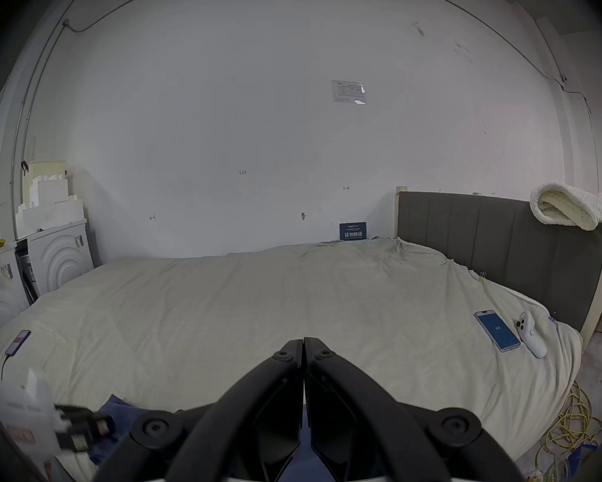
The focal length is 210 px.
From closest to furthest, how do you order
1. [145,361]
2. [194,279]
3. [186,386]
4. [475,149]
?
[186,386] < [145,361] < [194,279] < [475,149]

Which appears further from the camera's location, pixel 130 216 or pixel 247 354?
pixel 130 216

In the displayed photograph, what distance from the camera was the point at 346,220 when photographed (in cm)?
128.5

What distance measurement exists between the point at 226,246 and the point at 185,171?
1.754ft

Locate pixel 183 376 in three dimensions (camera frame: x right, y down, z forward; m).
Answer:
(-0.235, 0.264, 0.317)

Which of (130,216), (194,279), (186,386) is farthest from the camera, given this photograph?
(130,216)

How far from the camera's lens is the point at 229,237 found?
1236 mm

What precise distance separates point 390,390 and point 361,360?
9.0cm

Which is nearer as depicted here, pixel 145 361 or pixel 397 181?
pixel 145 361

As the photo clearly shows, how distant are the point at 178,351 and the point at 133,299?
0.408 metres

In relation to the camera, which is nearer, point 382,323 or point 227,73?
point 382,323

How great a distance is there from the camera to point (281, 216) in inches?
48.98

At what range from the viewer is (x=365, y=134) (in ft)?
3.853

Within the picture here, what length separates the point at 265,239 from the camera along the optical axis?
49.68 inches

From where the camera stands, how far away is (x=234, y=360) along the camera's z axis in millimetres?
376

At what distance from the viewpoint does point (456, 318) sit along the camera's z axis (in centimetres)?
41.4

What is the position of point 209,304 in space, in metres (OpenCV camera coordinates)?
(-0.286, 0.195, 0.597)

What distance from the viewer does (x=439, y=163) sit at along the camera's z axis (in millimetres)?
1243

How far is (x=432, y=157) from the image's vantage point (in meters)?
1.230

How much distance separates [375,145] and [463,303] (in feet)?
3.517

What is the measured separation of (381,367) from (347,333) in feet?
0.406

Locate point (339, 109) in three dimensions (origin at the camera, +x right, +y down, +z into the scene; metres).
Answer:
(0.231, -0.811, 1.127)

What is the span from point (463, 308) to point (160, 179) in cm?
160.2
